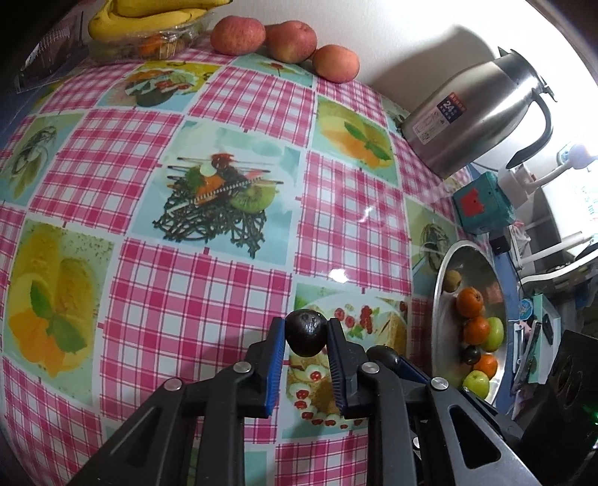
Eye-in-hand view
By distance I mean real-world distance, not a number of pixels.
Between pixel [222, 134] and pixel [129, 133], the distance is 8.8 cm.
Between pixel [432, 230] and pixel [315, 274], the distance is 17.4 cm.
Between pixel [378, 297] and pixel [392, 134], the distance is 24.6 cm.
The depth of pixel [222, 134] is 16.6 cm.
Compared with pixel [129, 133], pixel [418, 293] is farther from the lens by 7.5 cm.
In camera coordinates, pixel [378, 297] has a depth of 18.3 cm.
